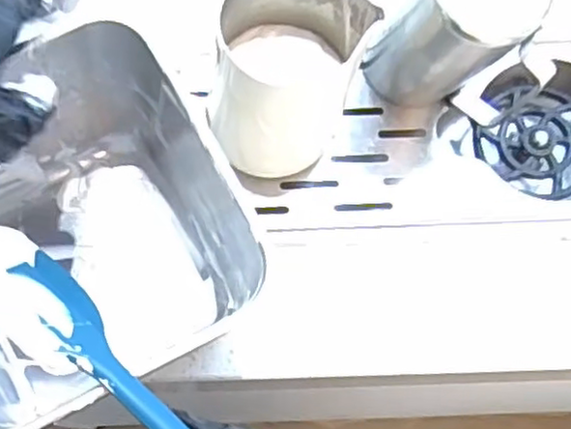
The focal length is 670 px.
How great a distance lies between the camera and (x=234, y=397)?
3.799 feet

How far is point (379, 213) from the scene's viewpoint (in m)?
0.489

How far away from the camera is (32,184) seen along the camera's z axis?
44.7 centimetres

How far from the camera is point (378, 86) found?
20.49 inches

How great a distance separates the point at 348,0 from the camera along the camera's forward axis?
0.423 meters

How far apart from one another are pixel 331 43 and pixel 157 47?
12.7cm

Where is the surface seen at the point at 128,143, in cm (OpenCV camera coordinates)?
(-11.1, -4.8, 46.6)

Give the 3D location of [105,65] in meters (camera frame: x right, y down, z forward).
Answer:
(-0.106, -0.084, 0.391)

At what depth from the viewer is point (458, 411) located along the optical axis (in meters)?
1.208

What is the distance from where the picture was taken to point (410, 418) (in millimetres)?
1194

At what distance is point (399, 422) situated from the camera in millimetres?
1193

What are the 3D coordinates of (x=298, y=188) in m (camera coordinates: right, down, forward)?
(0.005, -0.015, 0.482)

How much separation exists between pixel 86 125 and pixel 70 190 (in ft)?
0.166

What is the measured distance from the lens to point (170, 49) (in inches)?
19.70
